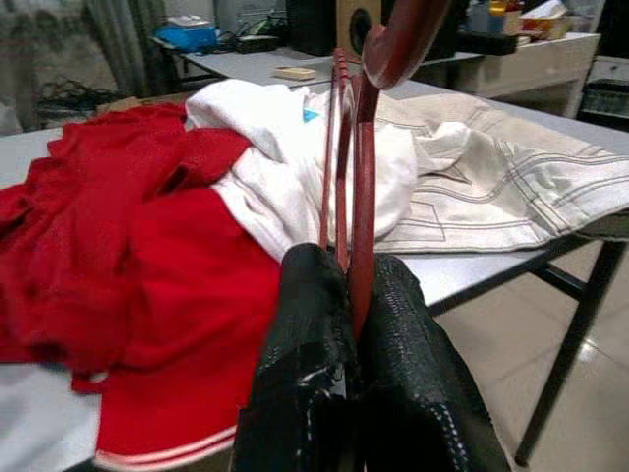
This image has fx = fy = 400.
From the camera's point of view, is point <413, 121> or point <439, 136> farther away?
Point <413, 121>.
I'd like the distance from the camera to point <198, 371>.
About 8.7 inches.
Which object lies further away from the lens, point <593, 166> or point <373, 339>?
Point <593, 166>.
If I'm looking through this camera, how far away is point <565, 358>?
About 27.6 inches.
